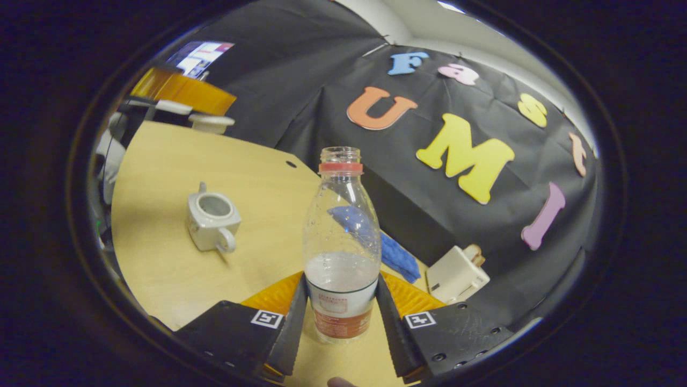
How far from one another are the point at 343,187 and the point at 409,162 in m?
0.67

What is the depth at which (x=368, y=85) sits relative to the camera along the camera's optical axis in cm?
75.4

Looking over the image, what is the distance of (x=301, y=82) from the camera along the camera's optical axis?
0.72m

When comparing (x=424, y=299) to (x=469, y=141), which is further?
(x=469, y=141)

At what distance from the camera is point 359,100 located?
0.79 m

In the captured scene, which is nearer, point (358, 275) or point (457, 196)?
point (358, 275)

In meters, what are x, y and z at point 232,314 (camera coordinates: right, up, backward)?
(-0.057, -0.062, -0.063)

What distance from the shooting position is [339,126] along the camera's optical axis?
0.83 metres

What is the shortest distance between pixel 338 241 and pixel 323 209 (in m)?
0.02

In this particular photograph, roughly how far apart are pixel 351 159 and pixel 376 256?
7.6 cm

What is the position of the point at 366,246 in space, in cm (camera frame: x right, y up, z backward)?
(1.7, -2.6, -11.2)

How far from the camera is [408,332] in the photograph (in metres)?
0.06

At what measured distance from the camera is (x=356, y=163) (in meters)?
0.11

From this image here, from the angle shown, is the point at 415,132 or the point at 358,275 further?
the point at 415,132

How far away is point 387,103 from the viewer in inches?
28.36

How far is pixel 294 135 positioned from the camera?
0.90m

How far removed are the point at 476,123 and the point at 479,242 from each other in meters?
0.57
